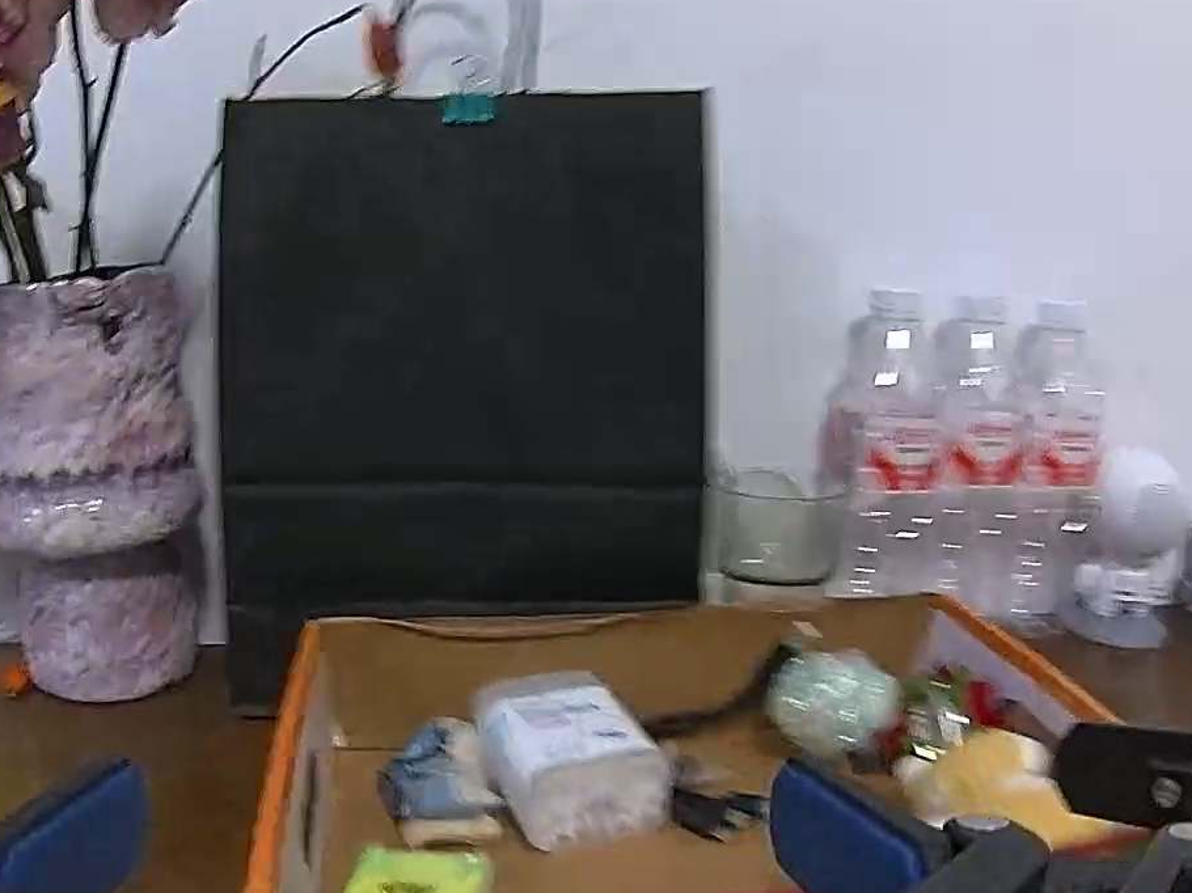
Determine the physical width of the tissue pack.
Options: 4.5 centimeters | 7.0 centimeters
7.0 centimeters
